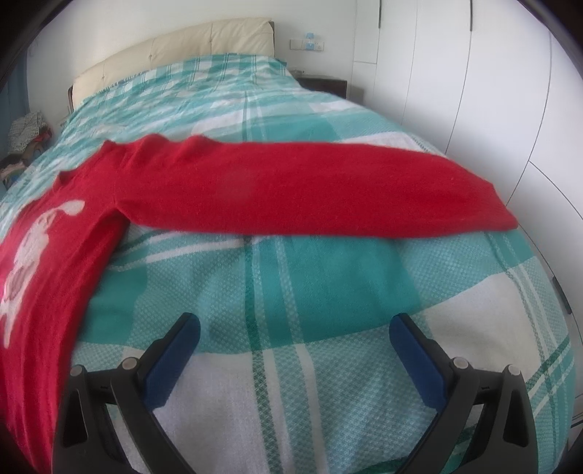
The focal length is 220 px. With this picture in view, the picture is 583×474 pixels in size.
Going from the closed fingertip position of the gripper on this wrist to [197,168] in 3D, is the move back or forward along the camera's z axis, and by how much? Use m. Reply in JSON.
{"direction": "forward", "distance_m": 0.051}

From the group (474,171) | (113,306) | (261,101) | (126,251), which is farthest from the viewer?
(474,171)

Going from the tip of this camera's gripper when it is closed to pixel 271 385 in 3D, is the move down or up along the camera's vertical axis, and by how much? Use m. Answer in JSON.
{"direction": "down", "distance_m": 0.020}

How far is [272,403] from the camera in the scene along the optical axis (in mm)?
76

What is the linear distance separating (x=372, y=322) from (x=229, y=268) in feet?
0.282

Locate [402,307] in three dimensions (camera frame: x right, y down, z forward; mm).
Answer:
(58, 30, 108)

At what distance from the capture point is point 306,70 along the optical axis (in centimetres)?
130.4

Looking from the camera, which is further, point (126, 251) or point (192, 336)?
point (126, 251)

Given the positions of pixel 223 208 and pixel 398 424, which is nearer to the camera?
pixel 398 424

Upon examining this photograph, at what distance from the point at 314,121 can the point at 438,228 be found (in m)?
0.187

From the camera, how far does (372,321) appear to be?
0.349 feet

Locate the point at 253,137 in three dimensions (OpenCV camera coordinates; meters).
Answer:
(-0.044, -0.123, 0.219)

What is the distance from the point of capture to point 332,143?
0.603 ft

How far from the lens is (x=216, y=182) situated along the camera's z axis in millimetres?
164

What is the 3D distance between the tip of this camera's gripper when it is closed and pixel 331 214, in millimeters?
64

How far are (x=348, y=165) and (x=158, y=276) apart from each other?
0.519 feet

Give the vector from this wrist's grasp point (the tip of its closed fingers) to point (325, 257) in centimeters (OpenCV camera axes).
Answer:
(1.7, -3.2, 0.0)

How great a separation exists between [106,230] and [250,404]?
0.565 ft

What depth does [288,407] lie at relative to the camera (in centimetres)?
7.5

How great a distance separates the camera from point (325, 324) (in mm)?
106

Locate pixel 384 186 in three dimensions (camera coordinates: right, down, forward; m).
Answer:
(0.064, -0.046, 0.145)

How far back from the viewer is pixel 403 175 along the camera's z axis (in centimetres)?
14.9

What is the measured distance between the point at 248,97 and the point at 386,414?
540mm

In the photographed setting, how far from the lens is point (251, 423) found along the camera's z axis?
0.225 ft

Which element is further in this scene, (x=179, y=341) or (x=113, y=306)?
(x=113, y=306)

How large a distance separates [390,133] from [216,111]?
30.7cm

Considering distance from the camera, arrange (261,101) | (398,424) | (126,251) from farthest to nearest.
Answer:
(261,101) → (126,251) → (398,424)
